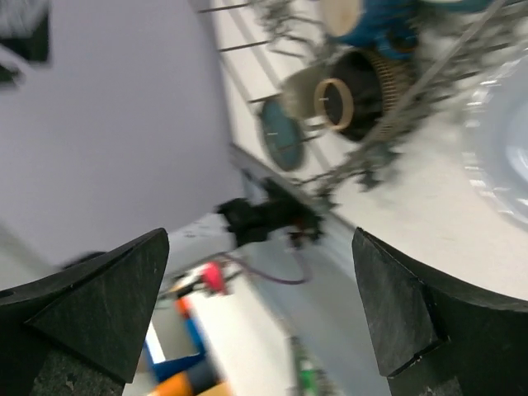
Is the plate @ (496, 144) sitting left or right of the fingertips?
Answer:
Right
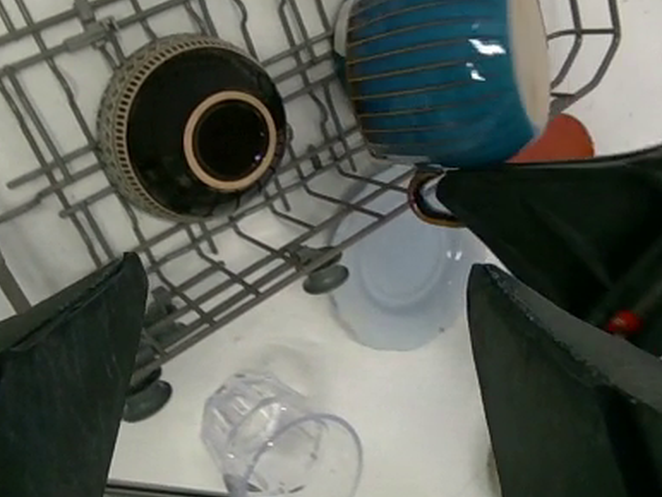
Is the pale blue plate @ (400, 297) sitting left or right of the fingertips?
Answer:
Right
